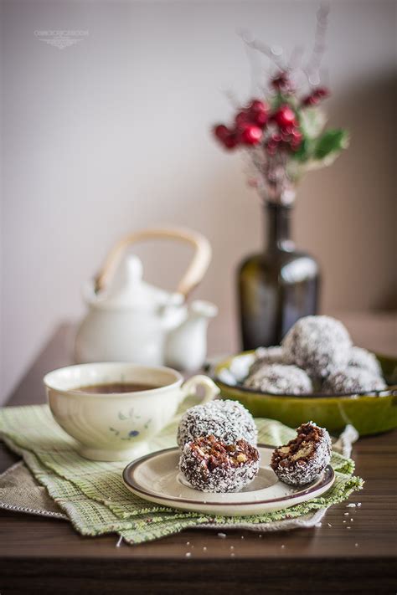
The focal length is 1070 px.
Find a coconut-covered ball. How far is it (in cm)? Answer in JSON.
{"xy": [219, 464], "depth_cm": 75.4}
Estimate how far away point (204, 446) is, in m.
0.78
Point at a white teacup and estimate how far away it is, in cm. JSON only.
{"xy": [117, 410], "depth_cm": 84.0}
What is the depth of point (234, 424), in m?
0.80
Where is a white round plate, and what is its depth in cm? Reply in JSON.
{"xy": [242, 503], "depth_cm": 73.4}
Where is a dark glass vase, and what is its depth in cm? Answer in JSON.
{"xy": [275, 284], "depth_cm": 122.6}
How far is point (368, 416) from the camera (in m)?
0.91
